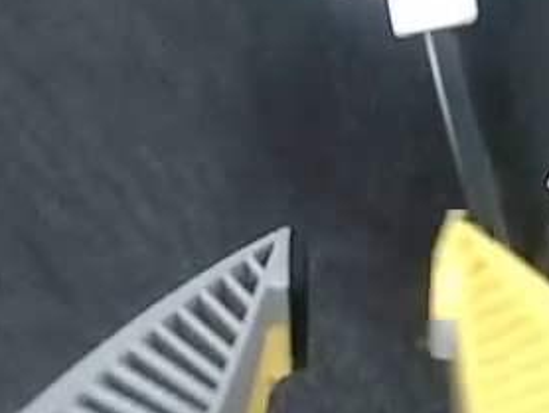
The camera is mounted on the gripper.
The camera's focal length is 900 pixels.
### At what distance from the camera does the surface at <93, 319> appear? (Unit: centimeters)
14.4

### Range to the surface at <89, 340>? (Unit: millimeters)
145

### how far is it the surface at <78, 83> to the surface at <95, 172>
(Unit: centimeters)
1.4

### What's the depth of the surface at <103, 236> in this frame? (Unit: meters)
0.142

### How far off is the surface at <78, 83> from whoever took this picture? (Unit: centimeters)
13.8

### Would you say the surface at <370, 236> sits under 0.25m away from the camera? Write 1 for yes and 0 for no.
1

